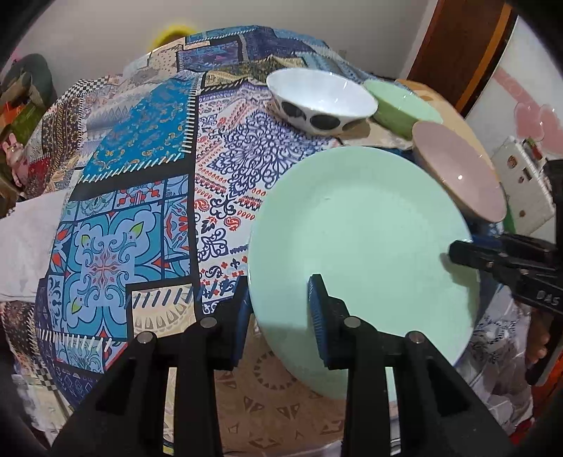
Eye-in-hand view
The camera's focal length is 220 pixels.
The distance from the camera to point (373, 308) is 12 centimetres.
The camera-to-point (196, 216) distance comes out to 19 centimetres.
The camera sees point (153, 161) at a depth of 22 centimetres.
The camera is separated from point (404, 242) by 14 centimetres.
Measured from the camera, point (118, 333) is 12 centimetres away.
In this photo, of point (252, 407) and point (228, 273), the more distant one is point (228, 273).
